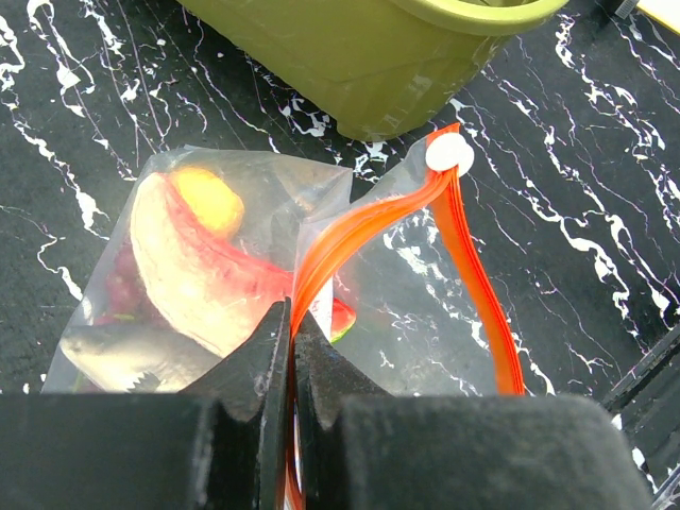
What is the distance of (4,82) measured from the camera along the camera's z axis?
1.053ft

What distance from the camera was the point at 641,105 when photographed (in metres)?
0.500

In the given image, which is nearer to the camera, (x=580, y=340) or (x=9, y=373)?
(x=9, y=373)

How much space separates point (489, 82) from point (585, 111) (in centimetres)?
10.6

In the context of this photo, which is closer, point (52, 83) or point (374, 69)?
point (374, 69)

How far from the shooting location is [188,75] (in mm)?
365

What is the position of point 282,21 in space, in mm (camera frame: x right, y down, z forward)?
(-37, -149, 291)

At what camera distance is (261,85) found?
38.2 centimetres

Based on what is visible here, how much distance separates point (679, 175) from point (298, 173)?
1.279 feet

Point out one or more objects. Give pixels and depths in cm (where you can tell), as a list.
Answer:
- red-orange zipper (355, 227): 13.8 cm
- white slider (448, 154): 16.1 cm
- watermelon slice (197, 267)

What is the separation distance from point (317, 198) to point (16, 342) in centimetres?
23.5

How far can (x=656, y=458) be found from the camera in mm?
391

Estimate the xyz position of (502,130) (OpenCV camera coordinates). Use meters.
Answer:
(0.149, -0.116, 0.440)

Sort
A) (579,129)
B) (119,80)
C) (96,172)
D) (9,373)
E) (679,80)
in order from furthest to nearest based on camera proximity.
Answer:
(679,80) > (579,129) > (119,80) > (96,172) > (9,373)

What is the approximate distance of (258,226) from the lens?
36.2cm

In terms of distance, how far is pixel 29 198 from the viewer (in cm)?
30.4

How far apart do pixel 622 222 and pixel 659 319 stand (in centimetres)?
9.2

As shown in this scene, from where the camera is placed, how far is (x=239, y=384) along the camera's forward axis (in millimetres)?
84
